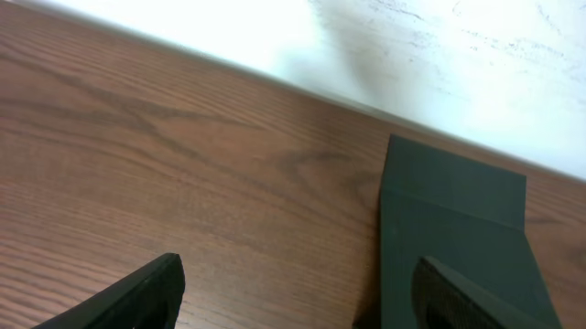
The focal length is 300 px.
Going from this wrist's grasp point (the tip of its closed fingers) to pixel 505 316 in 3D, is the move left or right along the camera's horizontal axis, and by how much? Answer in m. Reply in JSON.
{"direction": "right", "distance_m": 0.043}

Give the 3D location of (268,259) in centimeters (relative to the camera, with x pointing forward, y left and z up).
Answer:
(34.5, 3.0, -10.9)

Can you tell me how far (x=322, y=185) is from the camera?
0.377m

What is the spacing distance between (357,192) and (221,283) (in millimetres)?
196

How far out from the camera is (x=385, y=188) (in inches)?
15.16

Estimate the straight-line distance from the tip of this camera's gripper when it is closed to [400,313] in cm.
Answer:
22.9

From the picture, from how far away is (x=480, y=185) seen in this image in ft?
1.327

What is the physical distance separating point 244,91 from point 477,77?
0.281 meters

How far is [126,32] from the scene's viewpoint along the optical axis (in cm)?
40.4

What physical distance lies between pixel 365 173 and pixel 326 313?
177mm

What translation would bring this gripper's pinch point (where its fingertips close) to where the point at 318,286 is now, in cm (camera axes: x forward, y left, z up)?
(24.8, -2.8, -10.7)

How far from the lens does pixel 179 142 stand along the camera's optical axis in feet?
1.211

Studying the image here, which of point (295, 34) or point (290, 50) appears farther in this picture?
point (290, 50)

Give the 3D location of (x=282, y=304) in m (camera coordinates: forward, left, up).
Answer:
(0.333, 0.014, -0.157)

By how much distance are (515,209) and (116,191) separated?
51.3cm

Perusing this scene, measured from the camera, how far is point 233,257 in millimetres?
341

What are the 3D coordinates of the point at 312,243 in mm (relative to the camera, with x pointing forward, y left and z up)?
(356, -21, -94)

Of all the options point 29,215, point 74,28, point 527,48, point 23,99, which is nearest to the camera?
point 527,48

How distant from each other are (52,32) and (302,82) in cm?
33.8

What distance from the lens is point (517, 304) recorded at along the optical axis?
31.6 centimetres

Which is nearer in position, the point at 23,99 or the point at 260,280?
the point at 260,280

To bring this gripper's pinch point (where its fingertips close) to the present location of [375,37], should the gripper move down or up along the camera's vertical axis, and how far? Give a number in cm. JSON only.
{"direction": "up", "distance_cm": 17.1}

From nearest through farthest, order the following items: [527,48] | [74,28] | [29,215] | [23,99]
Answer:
[527,48] → [29,215] → [23,99] → [74,28]

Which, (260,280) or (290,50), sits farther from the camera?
(290,50)

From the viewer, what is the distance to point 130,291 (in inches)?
2.71

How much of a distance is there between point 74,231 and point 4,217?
76 mm

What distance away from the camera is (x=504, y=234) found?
386 millimetres
